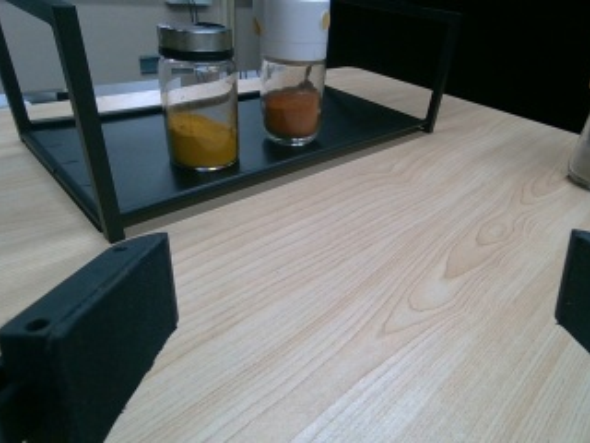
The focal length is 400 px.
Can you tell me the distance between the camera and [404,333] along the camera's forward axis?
9.10 inches

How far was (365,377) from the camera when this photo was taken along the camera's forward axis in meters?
0.205

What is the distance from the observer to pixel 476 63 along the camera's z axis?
0.944m

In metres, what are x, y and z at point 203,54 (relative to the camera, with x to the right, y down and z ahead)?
(-0.069, -0.128, 0.312)

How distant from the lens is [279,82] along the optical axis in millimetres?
395

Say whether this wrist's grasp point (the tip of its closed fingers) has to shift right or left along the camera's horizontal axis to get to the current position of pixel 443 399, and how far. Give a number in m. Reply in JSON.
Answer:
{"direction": "right", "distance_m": 0.057}

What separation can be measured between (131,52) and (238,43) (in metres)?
0.509

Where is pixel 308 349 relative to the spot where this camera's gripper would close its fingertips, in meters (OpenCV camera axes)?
(-0.010, 0.062, 0.106)

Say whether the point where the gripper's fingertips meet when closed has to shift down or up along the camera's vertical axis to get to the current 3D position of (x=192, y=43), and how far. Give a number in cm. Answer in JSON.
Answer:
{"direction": "up", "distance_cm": 14.1}

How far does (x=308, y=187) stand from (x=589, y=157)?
0.979 feet

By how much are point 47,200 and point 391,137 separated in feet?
1.193

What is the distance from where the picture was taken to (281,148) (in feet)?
1.386

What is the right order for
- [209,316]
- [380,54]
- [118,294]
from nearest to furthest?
[118,294]
[209,316]
[380,54]

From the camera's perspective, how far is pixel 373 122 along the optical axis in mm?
518

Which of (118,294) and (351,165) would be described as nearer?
(118,294)

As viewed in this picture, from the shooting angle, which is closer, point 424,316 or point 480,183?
point 424,316

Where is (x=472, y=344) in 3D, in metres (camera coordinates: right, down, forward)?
(0.104, 0.071, 0.226)

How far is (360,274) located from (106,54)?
5.324ft

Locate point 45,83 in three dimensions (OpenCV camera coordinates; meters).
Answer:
(-0.876, -0.484, 1.466)

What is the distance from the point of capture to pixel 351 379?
204mm

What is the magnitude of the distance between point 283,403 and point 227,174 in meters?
0.225

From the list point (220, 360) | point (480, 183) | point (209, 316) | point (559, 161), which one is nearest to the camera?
point (220, 360)

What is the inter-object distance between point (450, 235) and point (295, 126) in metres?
0.193

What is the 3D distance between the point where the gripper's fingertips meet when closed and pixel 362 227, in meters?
0.215

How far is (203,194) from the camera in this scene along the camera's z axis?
33.4 cm

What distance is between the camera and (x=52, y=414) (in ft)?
0.200

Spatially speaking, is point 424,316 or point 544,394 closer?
point 544,394
